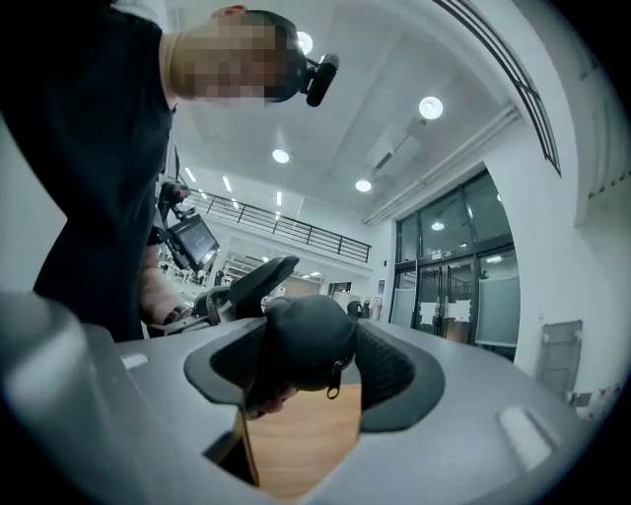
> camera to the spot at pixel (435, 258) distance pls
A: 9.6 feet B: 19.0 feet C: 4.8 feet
A
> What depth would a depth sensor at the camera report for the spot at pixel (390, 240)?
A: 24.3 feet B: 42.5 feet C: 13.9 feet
C
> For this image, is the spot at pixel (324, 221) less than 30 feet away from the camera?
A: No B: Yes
B
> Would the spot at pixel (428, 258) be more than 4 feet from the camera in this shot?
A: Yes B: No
A
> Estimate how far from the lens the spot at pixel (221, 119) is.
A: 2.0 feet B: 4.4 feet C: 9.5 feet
C
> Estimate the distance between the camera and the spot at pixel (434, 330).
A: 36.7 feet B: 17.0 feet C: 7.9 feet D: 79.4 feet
C
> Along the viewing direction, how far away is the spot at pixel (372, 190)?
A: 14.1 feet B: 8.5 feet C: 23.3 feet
A
